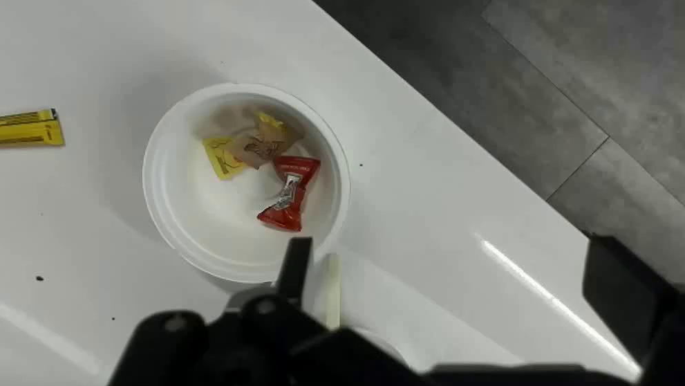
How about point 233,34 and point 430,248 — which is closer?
point 233,34

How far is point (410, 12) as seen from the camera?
126.7cm

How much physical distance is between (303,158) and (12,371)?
1.185ft

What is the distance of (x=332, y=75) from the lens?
408 mm

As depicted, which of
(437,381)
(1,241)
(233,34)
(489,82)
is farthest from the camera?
(489,82)

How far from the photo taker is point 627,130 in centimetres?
132.4

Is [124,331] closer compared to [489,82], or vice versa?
[124,331]

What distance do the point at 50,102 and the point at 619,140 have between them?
1.336 m

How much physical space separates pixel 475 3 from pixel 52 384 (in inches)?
46.14

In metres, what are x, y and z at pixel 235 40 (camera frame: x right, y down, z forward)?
(-0.085, -0.121, 0.405)

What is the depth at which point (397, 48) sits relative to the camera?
129.4cm

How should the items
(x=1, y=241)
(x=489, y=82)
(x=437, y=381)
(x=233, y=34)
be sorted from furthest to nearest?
1. (x=489, y=82)
2. (x=1, y=241)
3. (x=233, y=34)
4. (x=437, y=381)

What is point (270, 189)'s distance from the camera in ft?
1.435

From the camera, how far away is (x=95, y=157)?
437 millimetres

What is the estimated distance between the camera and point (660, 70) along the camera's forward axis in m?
1.274

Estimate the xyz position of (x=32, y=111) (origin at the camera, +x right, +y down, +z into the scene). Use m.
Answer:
(-0.257, -0.068, 0.428)

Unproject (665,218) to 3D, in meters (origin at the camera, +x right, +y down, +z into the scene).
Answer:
(0.894, 0.070, 1.383)

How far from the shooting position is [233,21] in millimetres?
401

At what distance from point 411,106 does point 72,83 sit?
0.277 metres

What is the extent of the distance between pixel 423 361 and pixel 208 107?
0.984 feet

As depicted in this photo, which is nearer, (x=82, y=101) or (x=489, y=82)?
(x=82, y=101)

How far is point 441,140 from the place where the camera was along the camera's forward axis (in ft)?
1.377

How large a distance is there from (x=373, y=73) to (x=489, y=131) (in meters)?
1.009
